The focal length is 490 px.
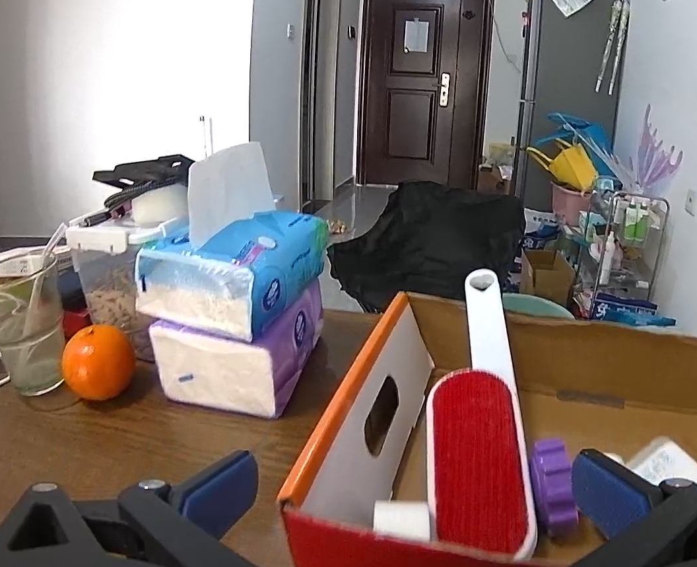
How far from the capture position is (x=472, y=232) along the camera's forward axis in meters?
1.55

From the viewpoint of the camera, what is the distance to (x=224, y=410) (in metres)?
0.35

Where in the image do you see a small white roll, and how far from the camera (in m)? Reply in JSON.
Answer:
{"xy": [402, 520], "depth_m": 0.204}

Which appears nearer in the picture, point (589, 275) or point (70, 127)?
point (589, 275)

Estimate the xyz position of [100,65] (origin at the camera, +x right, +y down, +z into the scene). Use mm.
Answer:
(-1553, -1355, 2552)

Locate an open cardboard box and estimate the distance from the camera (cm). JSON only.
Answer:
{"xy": [353, 421], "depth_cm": 25.2}

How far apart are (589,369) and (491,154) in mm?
4179

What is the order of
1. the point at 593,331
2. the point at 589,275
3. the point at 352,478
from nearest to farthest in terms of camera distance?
the point at 352,478 < the point at 593,331 < the point at 589,275

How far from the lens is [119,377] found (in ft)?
1.17

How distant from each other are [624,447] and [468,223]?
4.318 ft

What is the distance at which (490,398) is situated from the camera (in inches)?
10.54

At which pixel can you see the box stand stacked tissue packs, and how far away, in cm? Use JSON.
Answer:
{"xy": [234, 322], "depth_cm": 32.1}

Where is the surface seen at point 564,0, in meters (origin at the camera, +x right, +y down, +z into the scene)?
(1.131, -1.627, 2.255)

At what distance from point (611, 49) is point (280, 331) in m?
2.81

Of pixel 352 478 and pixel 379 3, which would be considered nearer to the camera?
pixel 352 478

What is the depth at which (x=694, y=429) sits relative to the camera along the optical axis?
308 millimetres

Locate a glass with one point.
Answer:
(20, 328)

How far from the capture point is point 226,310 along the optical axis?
319 mm

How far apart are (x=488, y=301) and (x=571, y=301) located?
1.84 metres

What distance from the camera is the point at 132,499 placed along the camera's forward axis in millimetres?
84

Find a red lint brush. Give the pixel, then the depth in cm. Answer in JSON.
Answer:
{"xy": [478, 460], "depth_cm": 24.0}

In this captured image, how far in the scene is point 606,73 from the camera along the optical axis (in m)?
2.35
